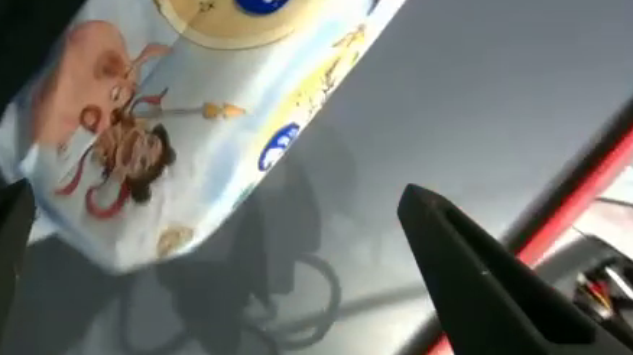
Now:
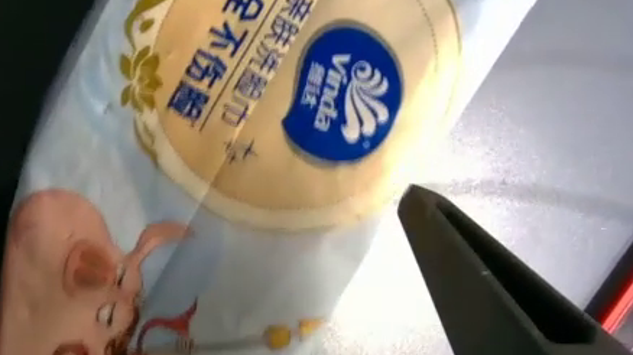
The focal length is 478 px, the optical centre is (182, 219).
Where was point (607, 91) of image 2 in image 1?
[537, 66]
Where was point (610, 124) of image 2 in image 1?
[537, 92]
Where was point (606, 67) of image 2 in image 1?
[538, 48]
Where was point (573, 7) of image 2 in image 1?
[516, 1]
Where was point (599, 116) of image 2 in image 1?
[529, 84]
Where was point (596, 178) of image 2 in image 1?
[522, 132]
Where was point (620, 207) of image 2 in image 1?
[539, 157]
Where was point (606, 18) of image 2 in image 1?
[541, 11]
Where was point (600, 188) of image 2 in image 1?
[525, 140]
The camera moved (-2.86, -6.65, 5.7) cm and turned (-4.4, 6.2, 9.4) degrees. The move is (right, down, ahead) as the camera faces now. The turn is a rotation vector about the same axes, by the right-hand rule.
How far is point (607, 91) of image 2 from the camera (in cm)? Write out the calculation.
In image 1: (537, 66)
Lens distortion: small
Corrected for the turn = (537, 66) rotated by (4.4, -6.2, -9.4) degrees = (441, -14)
Shift in x = 441 - 607 = -166 px
Pixels from centre = 441 - 182 = 259 px
Depth = (focal length * move right - pixels from centre * move ahead) / shift = (478 * (-2.86) - 259 * 5.7) / (-166) = (-1367.08 - 1476.3) / (-166) = -2843.38 / (-166) = 17.1 cm
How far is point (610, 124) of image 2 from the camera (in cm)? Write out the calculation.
In image 1: (537, 92)
Lens distortion: small
Corrected for the turn = (537, 92) rotated by (4.4, -6.2, -9.4) degrees = (444, 12)
Shift in x = 444 - 610 = -166 px
Pixels from centre = 444 - 182 = 262 px
Depth = (focal length * move right - pixels from centre * move ahead) / shift = (478 * (-2.86) - 262 * 5.7) / (-166) = (-1367.08 - 1493.4) / (-166) = -2860.48 / (-166) = 17.2 cm
